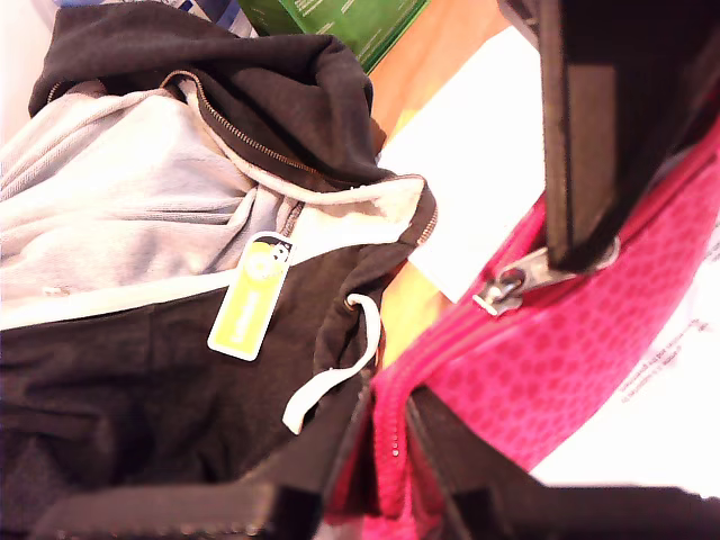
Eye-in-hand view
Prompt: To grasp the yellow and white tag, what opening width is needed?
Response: approx. 3.7 centimeters

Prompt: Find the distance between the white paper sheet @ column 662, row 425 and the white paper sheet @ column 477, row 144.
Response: approx. 23.2 centimeters

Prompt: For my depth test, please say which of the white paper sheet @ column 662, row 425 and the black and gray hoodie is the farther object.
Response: the black and gray hoodie

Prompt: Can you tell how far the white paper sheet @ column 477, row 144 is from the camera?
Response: approx. 39.3 centimeters

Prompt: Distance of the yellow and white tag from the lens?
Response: approx. 37.3 centimeters

